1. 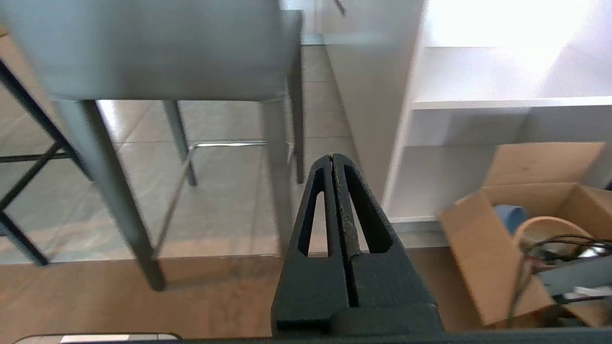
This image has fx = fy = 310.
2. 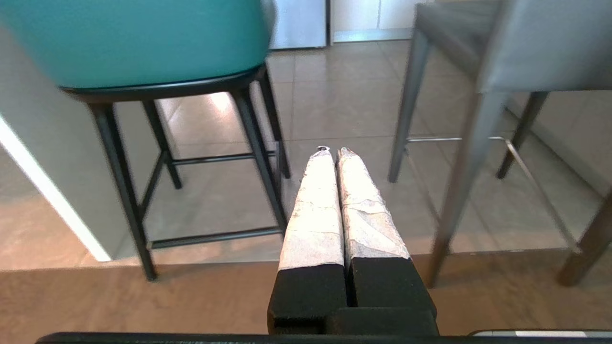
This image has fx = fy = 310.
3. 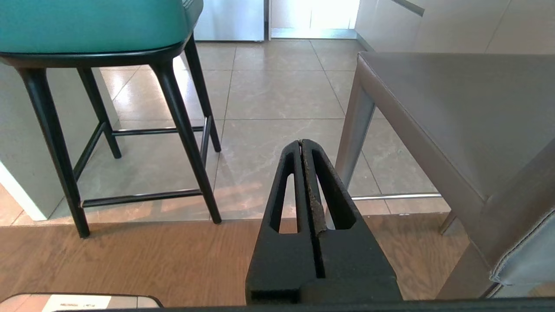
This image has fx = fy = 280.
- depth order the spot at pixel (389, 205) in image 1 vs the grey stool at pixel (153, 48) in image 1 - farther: the spot at pixel (389, 205) in image 1
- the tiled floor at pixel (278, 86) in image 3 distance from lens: 66.8 inches
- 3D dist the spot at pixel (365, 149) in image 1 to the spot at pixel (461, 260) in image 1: 17.0 inches
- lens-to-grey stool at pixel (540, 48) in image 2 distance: 17.0 inches
